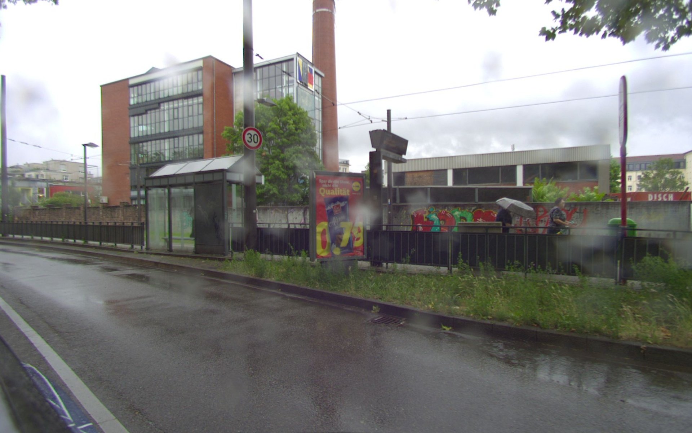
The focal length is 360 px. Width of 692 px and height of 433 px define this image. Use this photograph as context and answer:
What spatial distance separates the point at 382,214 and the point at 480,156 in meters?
16.6

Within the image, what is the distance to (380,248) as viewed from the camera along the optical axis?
325 inches

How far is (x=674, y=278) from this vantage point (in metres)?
4.66

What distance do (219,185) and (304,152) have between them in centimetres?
2239

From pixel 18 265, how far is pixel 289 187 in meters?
26.2

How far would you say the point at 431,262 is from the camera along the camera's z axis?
25.1ft

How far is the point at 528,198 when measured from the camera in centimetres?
1872

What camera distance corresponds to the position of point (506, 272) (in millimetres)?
7104

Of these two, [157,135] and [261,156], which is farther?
[157,135]

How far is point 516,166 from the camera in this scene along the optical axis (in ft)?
70.8

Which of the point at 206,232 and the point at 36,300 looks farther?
the point at 206,232

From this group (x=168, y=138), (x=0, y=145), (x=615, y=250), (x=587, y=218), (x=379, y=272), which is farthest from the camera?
(x=168, y=138)

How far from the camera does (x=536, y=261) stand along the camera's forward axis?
6724 millimetres

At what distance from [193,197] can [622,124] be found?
35.8 ft

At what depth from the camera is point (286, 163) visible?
3168cm

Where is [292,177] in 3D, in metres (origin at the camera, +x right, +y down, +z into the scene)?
(-5.05, -3.85, 37.51)

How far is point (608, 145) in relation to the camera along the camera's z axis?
19.6 metres

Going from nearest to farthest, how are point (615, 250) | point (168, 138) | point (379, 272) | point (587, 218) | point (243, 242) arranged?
1. point (615, 250)
2. point (379, 272)
3. point (243, 242)
4. point (587, 218)
5. point (168, 138)

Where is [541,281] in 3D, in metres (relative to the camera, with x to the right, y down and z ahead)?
(3.65, 1.17, 6.54)

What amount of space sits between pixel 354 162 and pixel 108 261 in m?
10.4

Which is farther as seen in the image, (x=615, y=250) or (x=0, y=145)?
(x=0, y=145)

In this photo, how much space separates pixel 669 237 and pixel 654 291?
935 millimetres

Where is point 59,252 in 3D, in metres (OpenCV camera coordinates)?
(-12.72, 1.63, 16.25)
